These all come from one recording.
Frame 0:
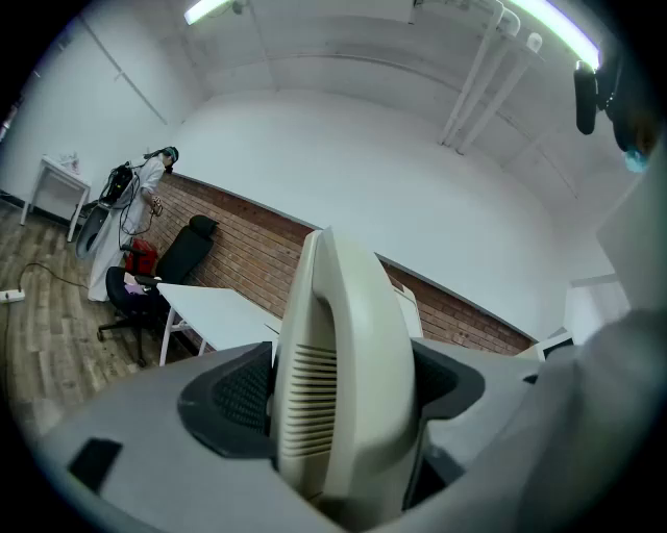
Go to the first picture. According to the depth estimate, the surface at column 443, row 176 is 104.9 centimeters from the camera.
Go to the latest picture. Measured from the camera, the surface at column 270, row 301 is 108.1 centimeters away.
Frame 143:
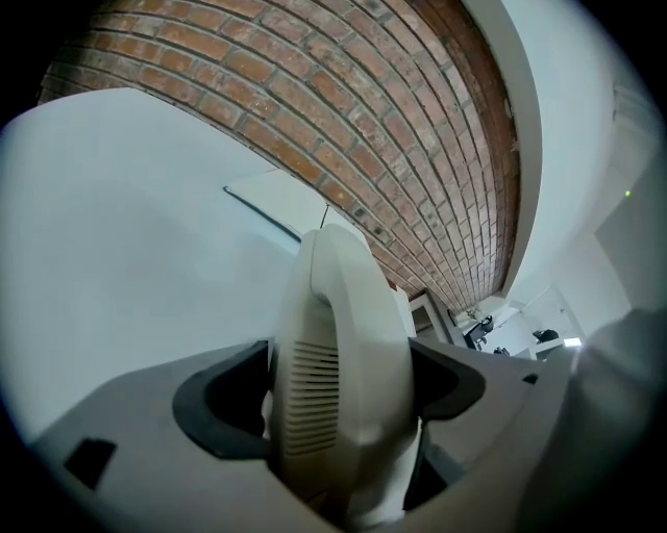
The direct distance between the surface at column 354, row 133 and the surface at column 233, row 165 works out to 28.2 centimeters.
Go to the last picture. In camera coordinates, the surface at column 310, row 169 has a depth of 36.5 centimeters.
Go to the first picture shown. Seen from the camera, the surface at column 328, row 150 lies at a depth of 113.1 centimeters.
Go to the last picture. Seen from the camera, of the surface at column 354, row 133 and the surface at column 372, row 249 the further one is the surface at column 372, row 249.
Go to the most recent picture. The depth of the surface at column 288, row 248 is 19.0 centimeters.
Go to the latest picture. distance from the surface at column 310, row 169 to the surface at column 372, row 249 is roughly 37.3 centimeters
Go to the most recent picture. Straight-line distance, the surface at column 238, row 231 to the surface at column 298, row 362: 14.0 centimeters.
